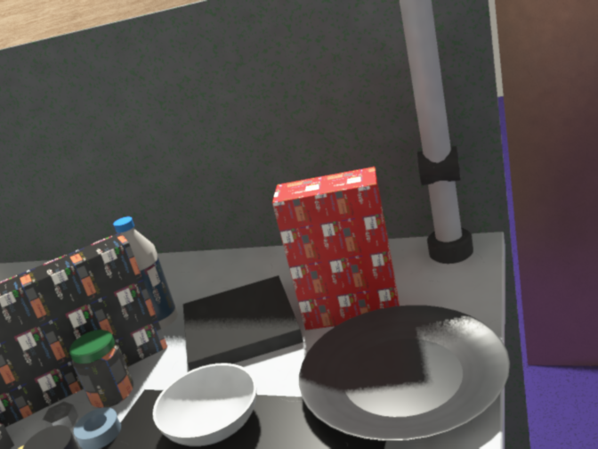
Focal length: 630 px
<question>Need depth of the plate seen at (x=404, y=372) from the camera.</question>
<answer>31.6 in.</answer>
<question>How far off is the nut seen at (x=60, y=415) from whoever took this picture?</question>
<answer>34.3 in.</answer>
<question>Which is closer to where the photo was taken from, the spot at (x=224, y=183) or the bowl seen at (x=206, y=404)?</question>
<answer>The bowl seen at (x=206, y=404).</answer>
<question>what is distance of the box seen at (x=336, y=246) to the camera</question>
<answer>34.5 in.</answer>
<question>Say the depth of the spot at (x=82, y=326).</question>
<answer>35.5 in.</answer>
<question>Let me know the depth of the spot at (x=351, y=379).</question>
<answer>31.9 in.</answer>
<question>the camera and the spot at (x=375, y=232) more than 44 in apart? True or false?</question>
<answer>False.</answer>
